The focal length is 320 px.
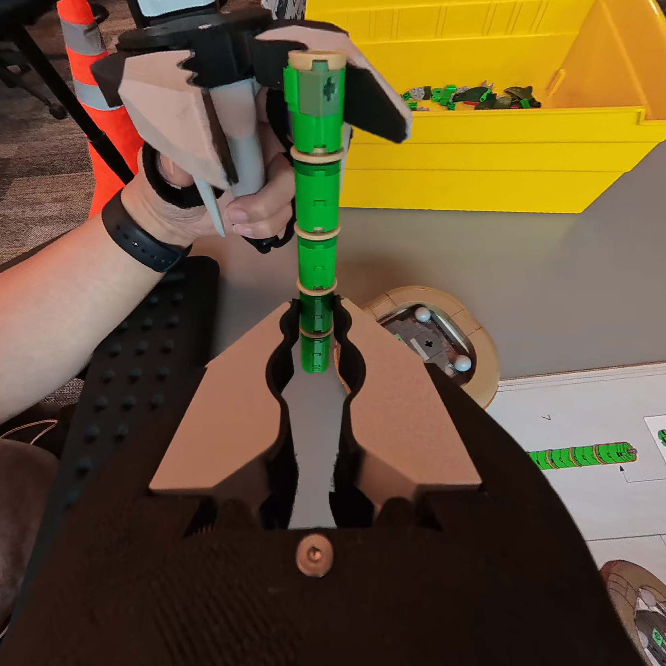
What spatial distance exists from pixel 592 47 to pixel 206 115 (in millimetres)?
415

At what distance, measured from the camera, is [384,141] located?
24.6cm

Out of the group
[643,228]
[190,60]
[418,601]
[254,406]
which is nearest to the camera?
[418,601]

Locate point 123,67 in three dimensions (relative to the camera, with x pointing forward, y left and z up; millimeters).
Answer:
(112, 76, 95)

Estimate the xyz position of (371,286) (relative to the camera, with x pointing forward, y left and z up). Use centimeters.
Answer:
(28.7, -3.3, 4.1)

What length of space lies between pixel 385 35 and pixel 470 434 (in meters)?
0.434

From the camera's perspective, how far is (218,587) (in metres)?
0.046

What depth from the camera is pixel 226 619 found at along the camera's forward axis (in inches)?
1.70

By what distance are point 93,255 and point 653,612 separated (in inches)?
16.10

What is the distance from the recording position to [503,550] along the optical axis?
0.183 ft

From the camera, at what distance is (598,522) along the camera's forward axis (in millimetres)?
207

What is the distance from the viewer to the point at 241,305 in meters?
0.286

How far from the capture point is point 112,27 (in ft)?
6.424

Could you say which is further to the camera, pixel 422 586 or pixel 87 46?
pixel 87 46

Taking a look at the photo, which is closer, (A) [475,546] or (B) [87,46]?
(A) [475,546]

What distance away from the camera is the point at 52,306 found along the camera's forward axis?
23.1cm

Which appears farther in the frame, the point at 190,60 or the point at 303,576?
the point at 190,60

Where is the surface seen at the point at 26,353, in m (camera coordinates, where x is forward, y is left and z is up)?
(0.238, 0.238, -0.016)

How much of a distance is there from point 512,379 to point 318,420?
14.9 centimetres

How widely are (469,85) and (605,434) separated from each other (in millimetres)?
388

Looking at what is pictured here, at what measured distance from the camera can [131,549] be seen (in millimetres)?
53

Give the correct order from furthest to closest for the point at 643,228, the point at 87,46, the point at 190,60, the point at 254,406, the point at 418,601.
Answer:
the point at 87,46, the point at 643,228, the point at 190,60, the point at 254,406, the point at 418,601

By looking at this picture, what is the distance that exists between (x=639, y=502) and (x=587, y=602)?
0.232 m
